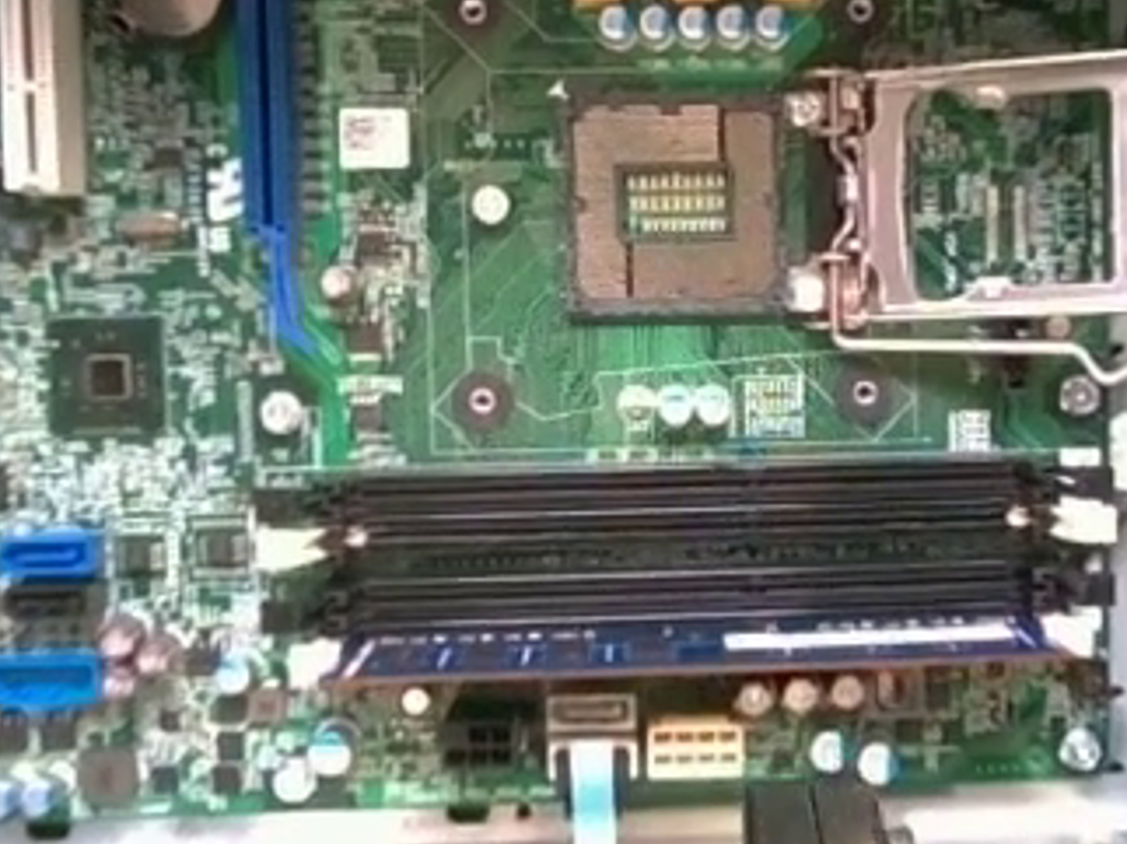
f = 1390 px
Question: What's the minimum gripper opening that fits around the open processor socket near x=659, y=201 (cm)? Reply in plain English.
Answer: To fit around the open processor socket near x=659, y=201, the fingers should spread 4.0 cm.

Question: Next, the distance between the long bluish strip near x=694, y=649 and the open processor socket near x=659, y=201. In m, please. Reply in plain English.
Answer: Between the long bluish strip near x=694, y=649 and the open processor socket near x=659, y=201, the distance is 0.086 m.

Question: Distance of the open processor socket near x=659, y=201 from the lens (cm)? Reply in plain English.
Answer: Looking through the camera, the open processor socket near x=659, y=201 is about 26.8 cm away.

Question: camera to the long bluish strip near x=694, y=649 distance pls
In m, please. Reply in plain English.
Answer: The long bluish strip near x=694, y=649 appears at a camera distance of 0.252 m.

